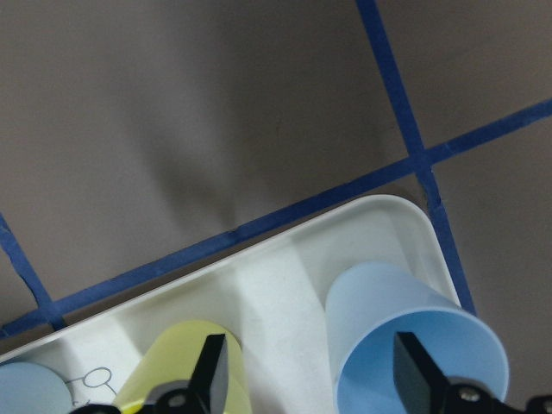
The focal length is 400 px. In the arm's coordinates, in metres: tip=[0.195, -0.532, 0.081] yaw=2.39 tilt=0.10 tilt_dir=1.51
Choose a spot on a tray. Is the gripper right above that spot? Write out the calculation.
Tray: at (276, 275)
Where the gripper would land: (290, 276)
Error right in the picture: about -0.009 m
Error up in the picture: about 0.001 m
Picture right, in the arm's axes = (cos(yaw), sin(yaw)) = (cos(2.39), sin(2.39)) = (-0.731, 0.683)
Picture up, in the arm's axes = (-sin(yaw), cos(yaw)) = (-0.683, -0.731)
Move = error right * picture right + error up * picture up = -0.009 * (-0.731, 0.683) + 0.001 * (-0.683, -0.731) = (0.006, -0.007) m
New position = tip + move = (0.195, -0.532) + (0.006, -0.007) = (0.201, -0.539) m
Distance to move = sqrt(0.006^2 + (-0.007)^2) = 0.009 m
Lined up (within 0.02 m)? 0.009 < 0.02, so yes
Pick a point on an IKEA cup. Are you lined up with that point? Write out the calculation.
IKEA cup: at (379, 314)
Where the gripper would land: (290, 276)
Error right in the picture: about 0.030 m
Error up in the picture: about 0.010 m (measured parallel to the ground, though from here the point appears below the landing spot)
Picture right, in the arm's axes = (cos(yaw), sin(yaw)) = (cos(2.39), sin(2.39)) = (-0.731, 0.683)
Picture up, in the arm's axes = (-sin(yaw), cos(yaw)) = (-0.683, -0.731)
Move = error right * picture right + error up * picture up = 0.030 * (-0.731, 0.683) + 0.010 * (-0.683, -0.731) = (-0.029, 0.013) m
New position = tip + move = (0.195, -0.532) + (-0.029, 0.013) = (0.166, -0.519) m
Distance to move = sqrt((-0.029)^2 + 0.013^2) = 0.032 m
Lined up (within 0.02 m)? 0.032 >= 0.02, so no
